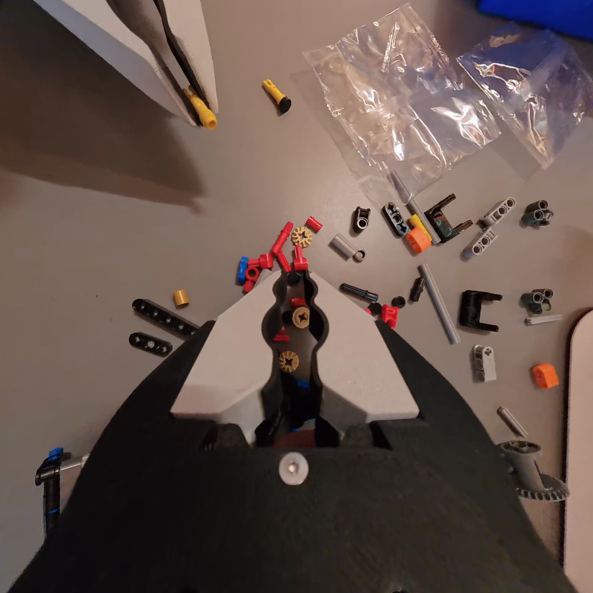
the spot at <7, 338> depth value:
138 mm
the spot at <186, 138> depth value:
153 mm
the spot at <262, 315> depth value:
96 mm
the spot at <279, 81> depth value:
160 mm
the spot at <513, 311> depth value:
169 mm
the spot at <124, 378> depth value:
144 mm
